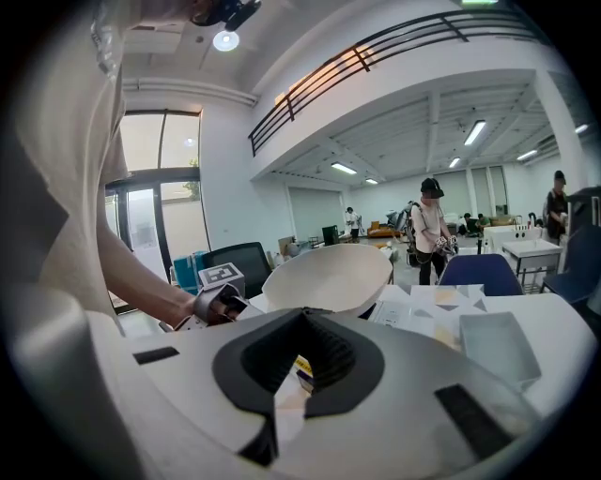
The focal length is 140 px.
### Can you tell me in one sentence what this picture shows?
A fisheye view from a gripper shows a table with a large pale bowl and a tray, a person's arm beside it, and several people working in a bright, open room with a balcony.

### Is it the case that the spot at pixel column 392, row 205 lies farther from the camera than the spot at pixel column 249, row 182? Return a boolean.
True

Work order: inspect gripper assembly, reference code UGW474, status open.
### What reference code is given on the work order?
The reference code on the work order is UGW474.

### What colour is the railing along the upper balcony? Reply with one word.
Black

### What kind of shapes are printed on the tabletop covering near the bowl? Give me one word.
Triangles

